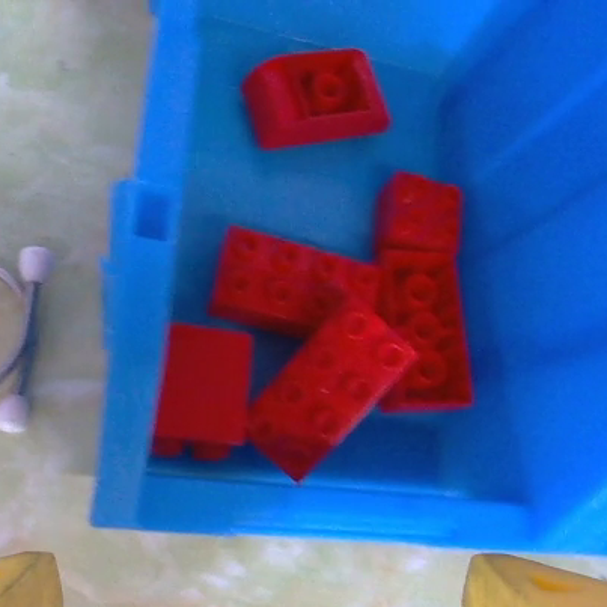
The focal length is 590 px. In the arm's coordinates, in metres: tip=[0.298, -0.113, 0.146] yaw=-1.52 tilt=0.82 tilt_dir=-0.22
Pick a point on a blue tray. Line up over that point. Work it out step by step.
Blue tray: at (122, 377)
Spot straight below the gripper: (189, 537)
Gap right in the image ≈ -0.023 m
Gap up in the image ≈ 0.032 m
Image right, in the arm's axes = (cos(yaw), sin(yaw)) = (cos(-1.52), sin(-1.52)) = (0.051, -0.999)
Image up, in the arm's axes = (-sin(yaw), cos(yaw)) = (0.999, 0.051)
Move = gap right × image right + gap up × image up = -0.023 × (0.051, -0.999) + 0.032 × (0.999, 0.051) = (0.031, 0.025) m
New position = tip + move = (0.298, -0.113) + (0.031, 0.025) = (0.329, -0.088) m
Distance to move = √(0.031² + 0.025²) = 0.040 m
Lined up before moving (within 0.02 m)? 0.040 ≥ 0.02, so no
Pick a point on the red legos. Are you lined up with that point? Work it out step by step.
Red legos: at (333, 369)
Spot straight below the gripper: (189, 537)
Gap right in the image ≈ 0.050 m
Gap up in the image ≈ 0.056 m
Image right, in the arm's axes = (cos(yaw), sin(yaw)) = (cos(-1.52), sin(-1.52)) = (0.051, -0.999)
Image up, in the arm's axes = (-sin(yaw), cos(yaw)) = (0.999, 0.051)
Move = gap right × image right + gap up × image up = 0.050 × (0.051, -0.999) + 0.056 × (0.999, 0.051) = (0.058, -0.047) m
New position = tip + move = (0.298, -0.113) + (0.058, -0.047) = (0.356, -0.160) m
Distance to move = √(0.058² + (-0.047)²) = 0.075 m
Lined up (within 0.02 m)? 0.075 ≥ 0.02, so no
